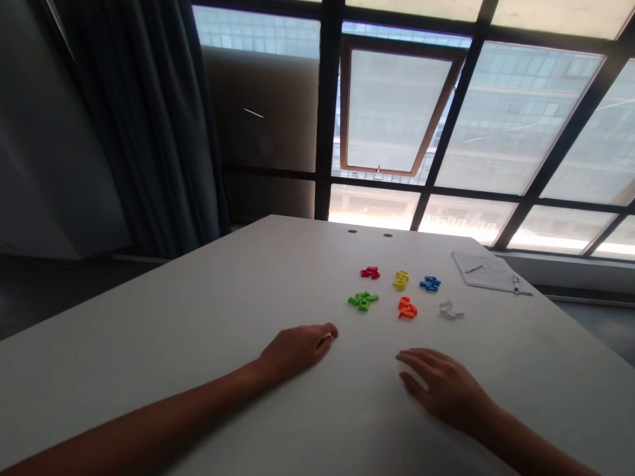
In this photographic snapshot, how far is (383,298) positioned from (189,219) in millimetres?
1856

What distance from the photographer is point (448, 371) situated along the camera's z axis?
0.273 metres

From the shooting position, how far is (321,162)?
1.593 meters

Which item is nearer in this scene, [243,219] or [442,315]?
[442,315]

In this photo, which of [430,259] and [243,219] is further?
[243,219]

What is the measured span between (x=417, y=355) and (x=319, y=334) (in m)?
0.185

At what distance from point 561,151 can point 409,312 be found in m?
1.878

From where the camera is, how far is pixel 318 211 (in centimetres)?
180.7

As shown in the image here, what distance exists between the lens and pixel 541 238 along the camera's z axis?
154.6cm

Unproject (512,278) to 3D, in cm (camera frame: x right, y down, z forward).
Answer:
(71.1, 20.2, 62.2)

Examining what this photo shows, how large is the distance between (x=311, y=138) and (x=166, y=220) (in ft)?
4.567

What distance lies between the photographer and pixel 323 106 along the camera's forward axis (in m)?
1.369

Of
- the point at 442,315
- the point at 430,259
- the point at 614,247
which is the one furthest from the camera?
the point at 614,247

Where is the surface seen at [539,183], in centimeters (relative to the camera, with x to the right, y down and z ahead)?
(168.1, -55.8, 124.3)

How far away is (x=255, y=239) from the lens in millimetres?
927

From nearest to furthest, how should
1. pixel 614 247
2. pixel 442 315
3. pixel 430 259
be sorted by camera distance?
pixel 442 315, pixel 430 259, pixel 614 247

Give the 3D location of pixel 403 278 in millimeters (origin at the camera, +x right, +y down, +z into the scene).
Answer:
(284, 177, 640)

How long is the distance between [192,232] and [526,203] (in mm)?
2781

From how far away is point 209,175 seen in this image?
1.740 meters

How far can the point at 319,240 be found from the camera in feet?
3.069

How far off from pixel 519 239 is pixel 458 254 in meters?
1.411

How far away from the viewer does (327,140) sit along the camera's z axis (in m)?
1.464
